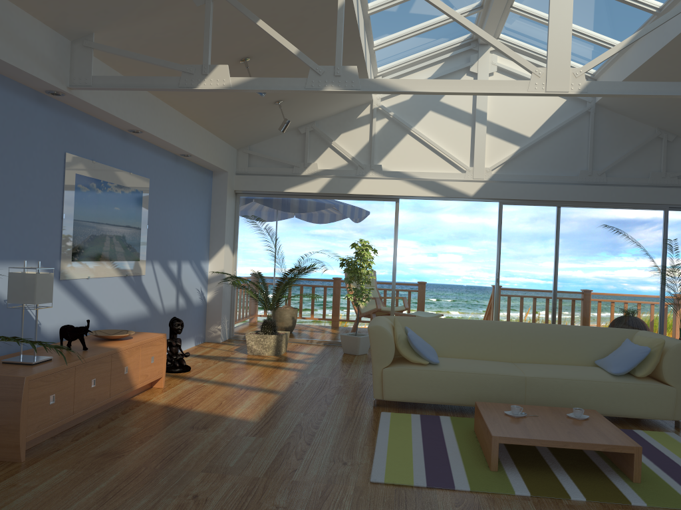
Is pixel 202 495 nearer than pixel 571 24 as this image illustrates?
Yes

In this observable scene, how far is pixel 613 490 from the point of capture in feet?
10.1

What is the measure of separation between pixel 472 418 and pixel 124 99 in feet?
12.1

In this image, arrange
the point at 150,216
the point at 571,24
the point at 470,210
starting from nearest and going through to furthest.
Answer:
the point at 571,24 < the point at 150,216 < the point at 470,210

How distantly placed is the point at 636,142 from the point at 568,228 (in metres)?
1.36

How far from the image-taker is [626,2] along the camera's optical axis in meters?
5.52

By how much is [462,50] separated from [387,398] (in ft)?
16.3

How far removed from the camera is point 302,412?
438 cm

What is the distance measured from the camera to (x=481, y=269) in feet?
45.9

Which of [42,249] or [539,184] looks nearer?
[42,249]

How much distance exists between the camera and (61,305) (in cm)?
437

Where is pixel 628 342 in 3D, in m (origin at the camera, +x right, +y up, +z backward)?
(2.34, -0.72, -4.80)

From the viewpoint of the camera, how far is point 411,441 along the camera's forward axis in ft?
12.4

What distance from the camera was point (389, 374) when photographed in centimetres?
457

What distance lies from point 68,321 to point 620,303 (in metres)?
6.28

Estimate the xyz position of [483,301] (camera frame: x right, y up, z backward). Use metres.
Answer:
(3.38, -1.11, -13.99)

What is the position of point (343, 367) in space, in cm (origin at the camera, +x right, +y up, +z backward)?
(3, -119, -625)

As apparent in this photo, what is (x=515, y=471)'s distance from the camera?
3.31 metres

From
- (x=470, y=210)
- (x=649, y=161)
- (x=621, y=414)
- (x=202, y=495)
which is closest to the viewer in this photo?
(x=202, y=495)

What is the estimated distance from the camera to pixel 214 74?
12.7 feet

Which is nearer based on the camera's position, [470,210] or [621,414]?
[621,414]

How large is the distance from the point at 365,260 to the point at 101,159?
330cm

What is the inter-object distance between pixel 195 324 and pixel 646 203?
5.75 m
